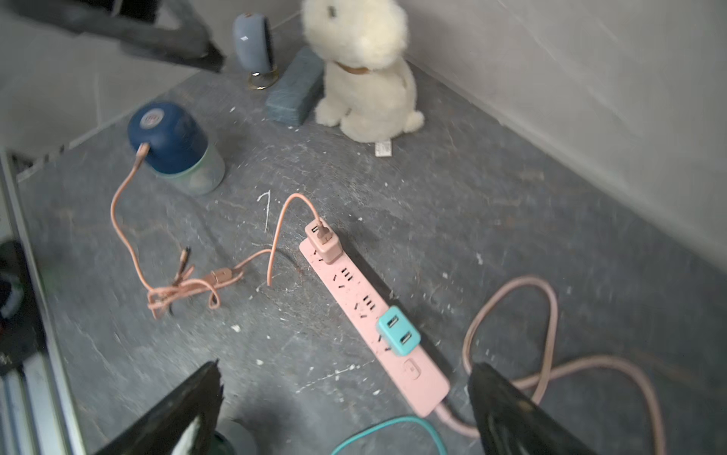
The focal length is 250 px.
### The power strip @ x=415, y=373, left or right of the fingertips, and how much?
Right: 0.068 metres

